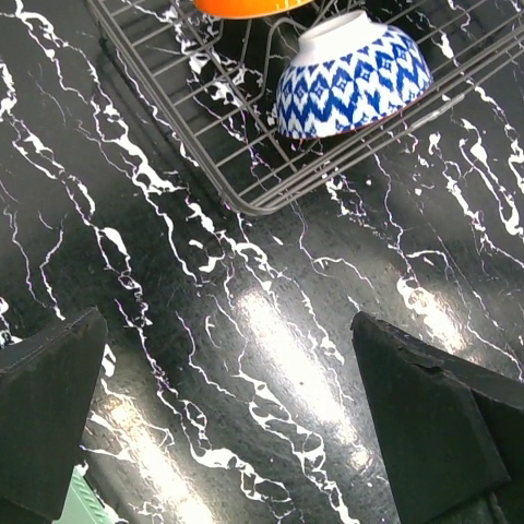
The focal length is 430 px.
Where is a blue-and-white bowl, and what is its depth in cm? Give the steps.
Pixel: (357, 70)
Endpoints: (276, 98), (417, 46)
Span in pixels = √((417 − 276)² + (98 − 46)²) = 150 px
Physical span ≈ 10.0 cm
Depth = focal length × physical span ÷ span in pixels = 430 × 10.0 ÷ 150 = 28.7 cm
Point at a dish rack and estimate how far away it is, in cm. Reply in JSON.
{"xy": [209, 71], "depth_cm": 37.4}
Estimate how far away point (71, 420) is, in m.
0.12
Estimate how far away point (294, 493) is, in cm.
33.6
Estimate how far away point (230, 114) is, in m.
0.37
